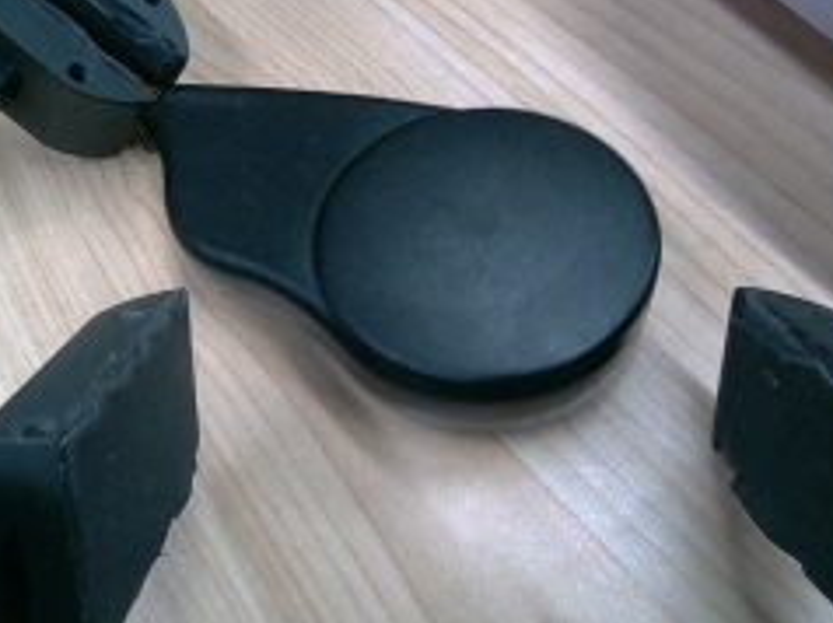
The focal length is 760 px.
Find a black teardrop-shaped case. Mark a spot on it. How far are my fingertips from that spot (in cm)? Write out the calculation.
Where the fingertips would meet: pixel (453, 334), depth ~ 11.2 cm
Black teardrop-shaped case: pixel (449, 229), depth ~ 10.8 cm
Ahead = object depth - fingertip depth = 10.8 - 11.2 = -0.4 cm
Right of the fingertips ~ -0.1 cm
Down from the fingertips ~ -1.5 cm
Total distance = sqrt(ahead**2 + right**2 + down**2) = sqrt((-0.4)**2 + (-0.1)**2 + (-1.5)**2) = 1.6 cm
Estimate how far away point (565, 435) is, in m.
0.11
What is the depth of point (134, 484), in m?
0.07
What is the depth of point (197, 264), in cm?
12.8
